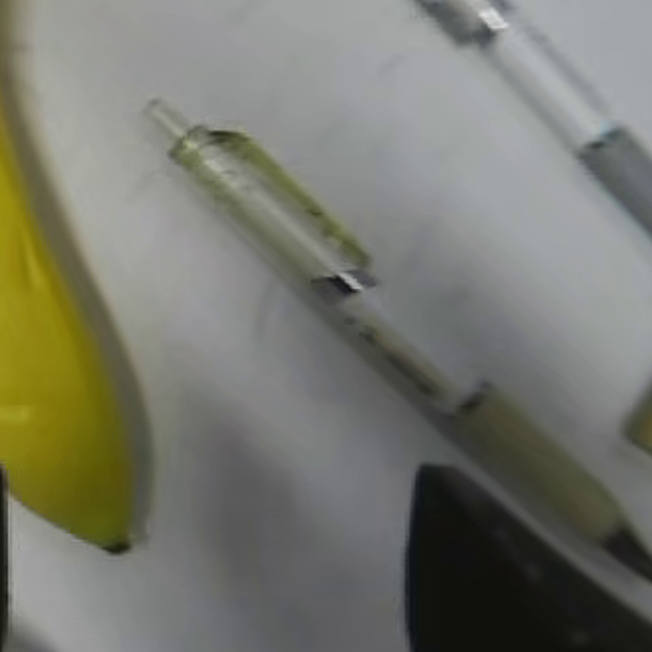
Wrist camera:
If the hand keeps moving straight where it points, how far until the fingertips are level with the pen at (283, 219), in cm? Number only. 10.5
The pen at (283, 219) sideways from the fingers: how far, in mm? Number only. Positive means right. 19
